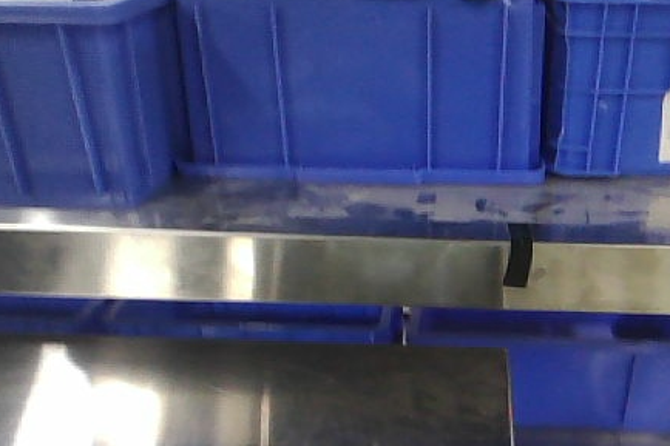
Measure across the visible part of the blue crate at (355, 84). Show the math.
Physical size ~ 32.5 cm
Endpoints: (186, 84), (541, 84)
Size in the image = 541 - 186 = 355 px
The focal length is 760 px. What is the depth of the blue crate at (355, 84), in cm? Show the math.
Distance from the camera = focal length * physical size / size in the image = 760 * 32.5 / 355 = 69.6 cm
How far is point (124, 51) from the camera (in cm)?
60.3
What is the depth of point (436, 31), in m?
0.67
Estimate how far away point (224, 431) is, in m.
0.53
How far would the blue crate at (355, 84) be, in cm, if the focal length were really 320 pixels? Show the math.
Distance from the camera = focal length * physical size / size in the image = 320 * 32.5 / 355 = 29.3 cm
